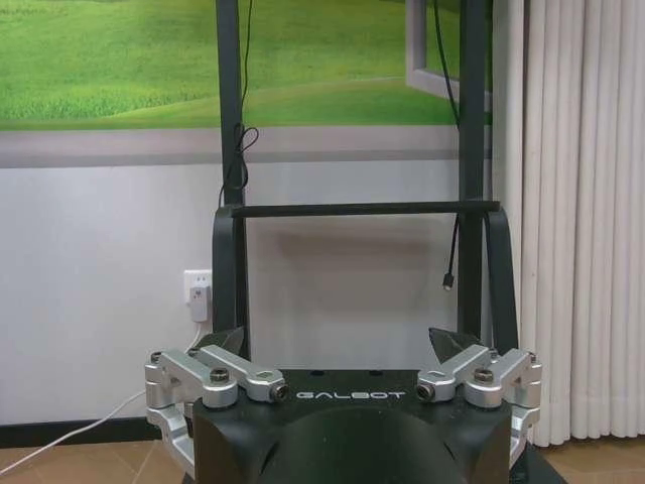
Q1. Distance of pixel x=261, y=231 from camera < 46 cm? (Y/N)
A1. N

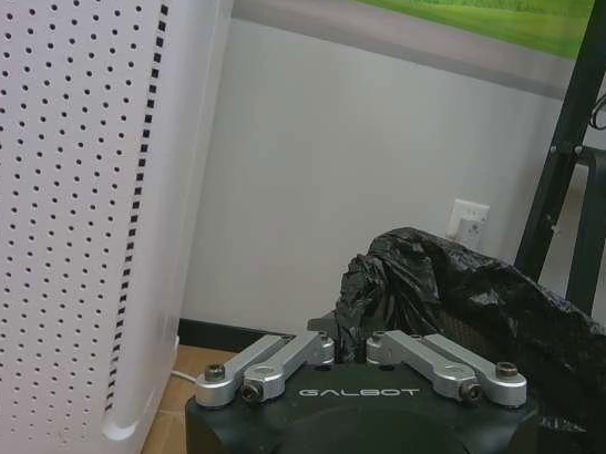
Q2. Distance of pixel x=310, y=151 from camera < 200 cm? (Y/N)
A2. Y

